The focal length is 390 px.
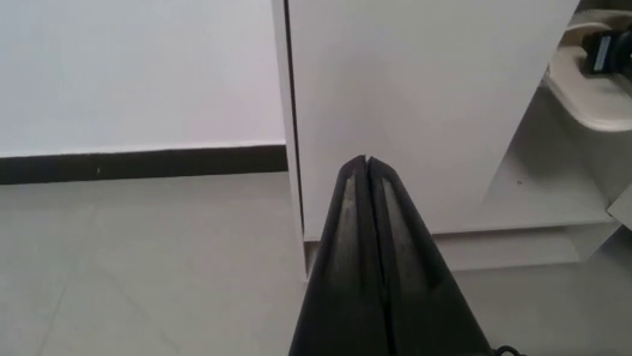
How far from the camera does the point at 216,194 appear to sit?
66.2 centimetres

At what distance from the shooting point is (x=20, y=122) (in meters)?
0.601

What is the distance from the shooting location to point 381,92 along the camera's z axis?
316 mm

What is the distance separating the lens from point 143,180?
68.1 centimetres

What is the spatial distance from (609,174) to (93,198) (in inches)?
30.82

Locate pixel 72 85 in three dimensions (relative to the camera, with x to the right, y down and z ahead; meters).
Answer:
(-0.342, -0.129, 0.561)

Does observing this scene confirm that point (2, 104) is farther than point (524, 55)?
Yes

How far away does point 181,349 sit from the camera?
1.677 ft

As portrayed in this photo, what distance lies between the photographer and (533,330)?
524 millimetres

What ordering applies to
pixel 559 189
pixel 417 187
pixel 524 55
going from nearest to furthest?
pixel 524 55
pixel 417 187
pixel 559 189

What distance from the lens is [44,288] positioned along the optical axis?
1.867 ft

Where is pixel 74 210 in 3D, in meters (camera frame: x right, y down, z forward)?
(-0.394, 0.053, 0.647)

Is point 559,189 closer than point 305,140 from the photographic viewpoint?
No

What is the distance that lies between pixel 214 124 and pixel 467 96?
41.3 cm

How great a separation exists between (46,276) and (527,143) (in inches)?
29.21

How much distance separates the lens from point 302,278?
0.566 m

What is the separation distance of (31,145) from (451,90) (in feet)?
2.104

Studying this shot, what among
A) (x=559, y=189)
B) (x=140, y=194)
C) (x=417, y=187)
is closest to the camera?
(x=417, y=187)

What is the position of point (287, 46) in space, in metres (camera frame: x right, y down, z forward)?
(-0.020, -0.094, 0.279)

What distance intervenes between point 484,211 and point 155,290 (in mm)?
470

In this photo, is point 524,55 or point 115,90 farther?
point 115,90

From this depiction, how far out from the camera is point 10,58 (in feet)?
1.735

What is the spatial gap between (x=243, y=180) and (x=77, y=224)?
0.270 meters
